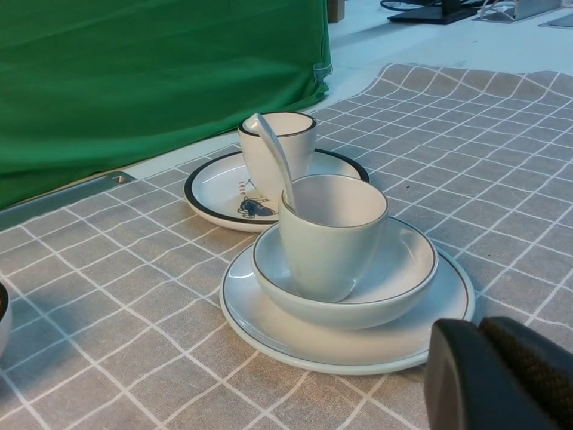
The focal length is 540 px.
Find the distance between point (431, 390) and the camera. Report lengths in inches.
approximately 4.6 in

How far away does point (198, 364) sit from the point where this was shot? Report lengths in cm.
approximately 36.0 cm

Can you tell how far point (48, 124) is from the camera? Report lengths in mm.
approximately 595 mm

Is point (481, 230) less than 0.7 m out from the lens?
yep

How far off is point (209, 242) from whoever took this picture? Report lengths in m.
approximately 0.501 m

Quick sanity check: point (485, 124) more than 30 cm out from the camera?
yep

